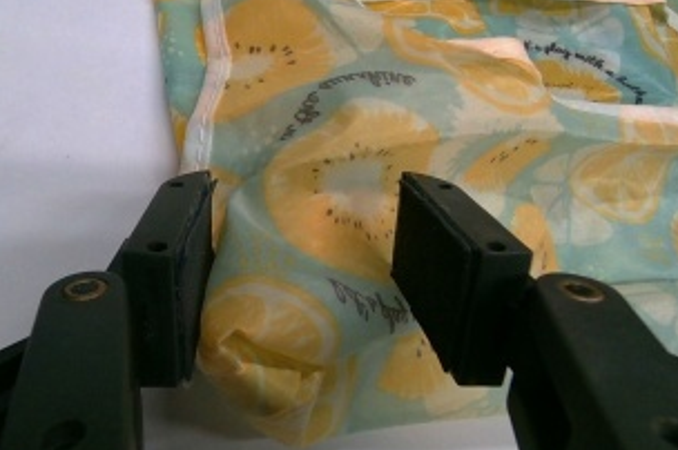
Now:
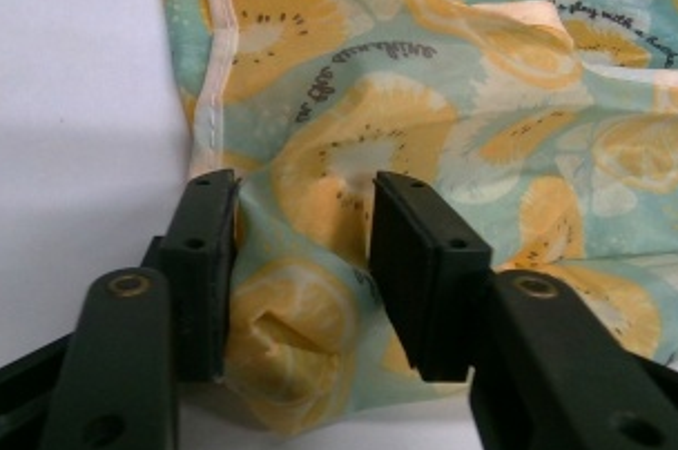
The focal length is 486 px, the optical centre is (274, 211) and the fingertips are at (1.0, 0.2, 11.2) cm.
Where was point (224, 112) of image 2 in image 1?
[213, 131]
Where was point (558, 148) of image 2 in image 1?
[537, 178]
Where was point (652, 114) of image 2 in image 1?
[621, 144]
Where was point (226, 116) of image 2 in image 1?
[215, 135]
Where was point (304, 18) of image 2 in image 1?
[292, 50]
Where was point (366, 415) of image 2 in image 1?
[359, 438]
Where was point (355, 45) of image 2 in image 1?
[341, 75]
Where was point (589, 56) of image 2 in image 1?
[563, 93]
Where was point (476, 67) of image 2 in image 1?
[453, 94]
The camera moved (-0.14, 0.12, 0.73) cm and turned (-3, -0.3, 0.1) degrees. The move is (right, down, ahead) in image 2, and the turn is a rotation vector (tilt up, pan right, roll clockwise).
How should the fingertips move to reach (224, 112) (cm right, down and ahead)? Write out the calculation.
In image 1: (213, 131)
Lens distortion: small
Without the rotation = (213, 131) rotated by (3, 0.3, -0.1) degrees = (215, 105)
Parallax in x = 215 - 224 = -9 px, too small to triangulate
Depth ≈ 11.8 cm
Right of the camera = (x - centre x) · depth / focal length = (224 - 274) · 11.8 / 486 = -1.2 cm
Down from the camera = (y - centre y) · depth / focal length = (112 - 211) · 11.8 / 486 = -2.4 cm
From the fingertips = (right, down, depth) - fingertips = (-1.2, -2.4, 11.8) - (1.0, 0.2, 11.2) = (-2.2, -2.6, 0.6) cm
Between the fingers? no
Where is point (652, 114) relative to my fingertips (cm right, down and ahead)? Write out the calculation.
In image 1: (621, 144)
Lens distortion: small
Without the rotation = (621, 144) rotated by (3, 0.3, -0.1) degrees = (628, 117)
Parallax in x = 628 - 652 = -24 px
Pixels from centre = 628 - 274 = 354 px
Depth = (focal length · move right - pixels from centre · move ahead) / parallax = (486 · (-0.14) - 354 · 0.73) / (-24) = (-68.04 - 258.42) / (-24) = -326.46 / (-24) = 13.6 cm
Right of the camera = (x - centre x) · depth / focal length = (652 - 274) · 13.6 / 486 = 10.6 cm
Down from the camera = (y - centre y) · depth / focal length = (114 - 211) · 13.6 / 486 = -2.7 cm
From the fingertips = (right, down, depth) - fingertips = (10.6, -2.7, 13.6) - (1.0, 0.2, 11.2) = (9.6, -2.9, 2.4) cm
Between the fingers? no
